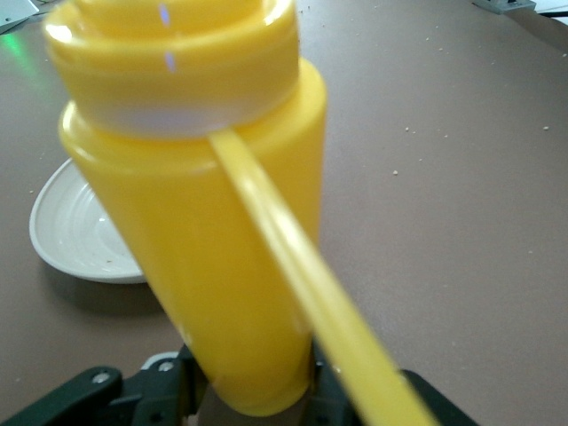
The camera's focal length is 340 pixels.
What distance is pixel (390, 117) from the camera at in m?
0.297
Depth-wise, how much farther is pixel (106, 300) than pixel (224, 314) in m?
0.116
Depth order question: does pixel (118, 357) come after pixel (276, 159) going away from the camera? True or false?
True
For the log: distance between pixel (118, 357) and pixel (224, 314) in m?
0.123
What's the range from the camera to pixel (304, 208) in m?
0.079
